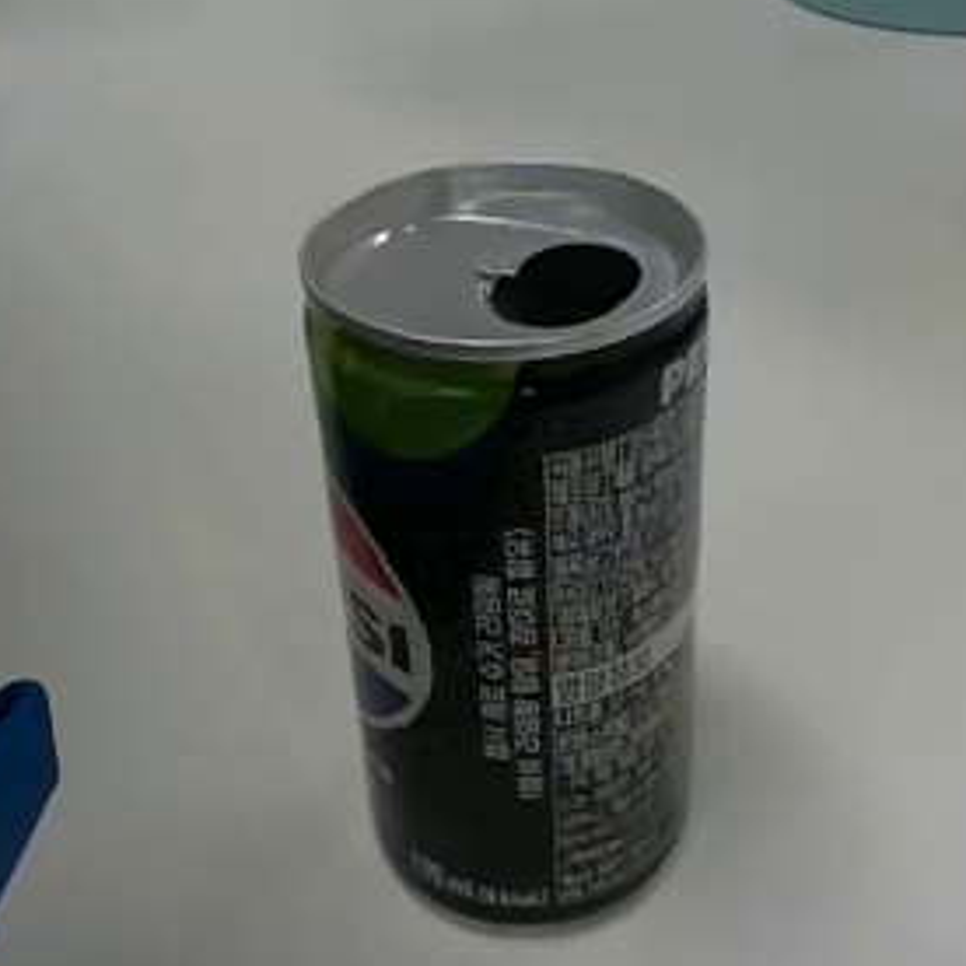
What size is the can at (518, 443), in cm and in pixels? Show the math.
Physical size ~ 11.2 cm
Endpoints: (493, 162), (562, 922)
Apparent size = sqrt((562 - 493)**2 + (922 - 162)**2) = 763 px
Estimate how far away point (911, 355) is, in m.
0.347
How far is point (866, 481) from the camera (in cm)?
30.1
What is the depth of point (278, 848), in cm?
21.9
